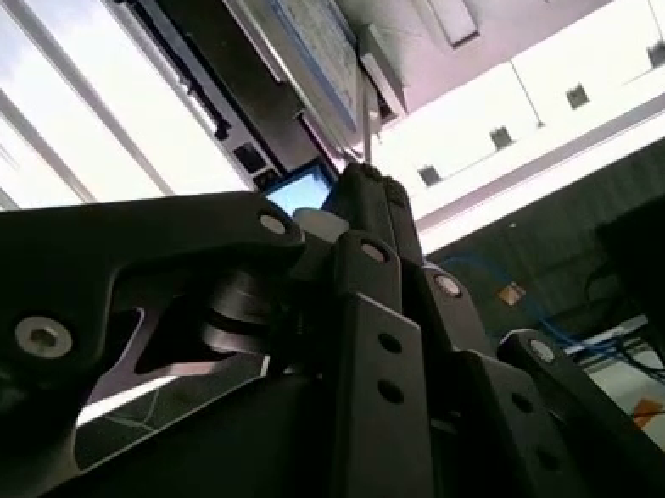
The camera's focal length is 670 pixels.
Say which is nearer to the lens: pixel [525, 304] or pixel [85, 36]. pixel [85, 36]
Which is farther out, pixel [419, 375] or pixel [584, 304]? pixel [584, 304]
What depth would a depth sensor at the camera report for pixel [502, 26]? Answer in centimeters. 29.5 centimeters
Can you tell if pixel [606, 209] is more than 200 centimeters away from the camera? nope
